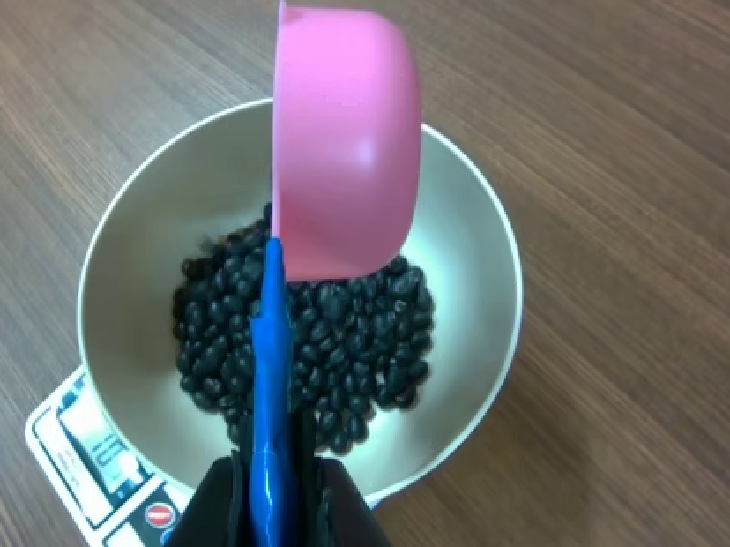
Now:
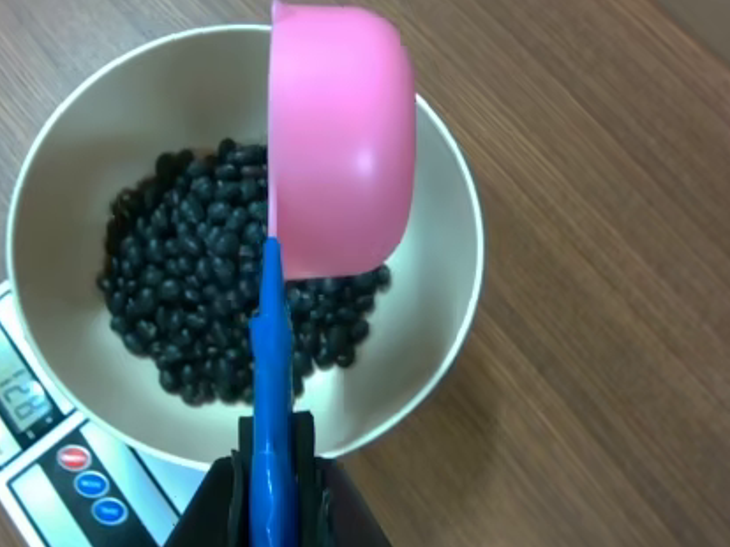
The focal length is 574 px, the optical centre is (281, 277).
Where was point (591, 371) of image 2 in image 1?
[694, 394]
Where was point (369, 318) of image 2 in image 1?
[427, 357]
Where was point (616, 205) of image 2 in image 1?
[698, 212]
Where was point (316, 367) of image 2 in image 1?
[376, 408]
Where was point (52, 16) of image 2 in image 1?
[123, 117]
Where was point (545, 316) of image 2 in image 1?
[631, 339]
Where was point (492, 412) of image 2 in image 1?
[583, 446]
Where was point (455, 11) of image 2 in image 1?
[495, 46]
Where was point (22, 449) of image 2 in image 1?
[113, 508]
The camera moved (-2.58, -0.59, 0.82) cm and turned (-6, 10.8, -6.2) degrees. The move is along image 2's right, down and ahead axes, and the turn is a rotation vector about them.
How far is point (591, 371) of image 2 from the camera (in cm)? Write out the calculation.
Same point in image 1: (694, 394)
Lens distortion: small
With the camera's turn undone = (694, 394) rotated by (6, -10.8, 6.2) degrees = (533, 357)
Disparity in x = 533 - 591 = -58 px
Pixels from centre = 533 - 281 = 252 px
Depth = (focal length · move right - pixels from centre · move ahead) / disparity = (574 · (-2.58) - 252 · 0.82) / (-58) = (-1480.92 - 206.64) / (-58) = -1687.56 / (-58) = 29.1 cm
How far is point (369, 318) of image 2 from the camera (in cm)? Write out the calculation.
Same point in image 1: (427, 357)
Lens distortion: small
With the camera's turn undone = (427, 357) rotated by (6, -10.8, 6.2) degrees = (309, 304)
Disparity in x = 309 - 369 = -60 px
Pixels from centre = 309 - 281 = 28 px
Depth = (focal length · move right - pixels from centre · move ahead) / disparity = (574 · (-2.58) - 28 · 0.82) / (-60) = (-1480.92 - 22.96) / (-60) = -1503.88 / (-60) = 25.1 cm
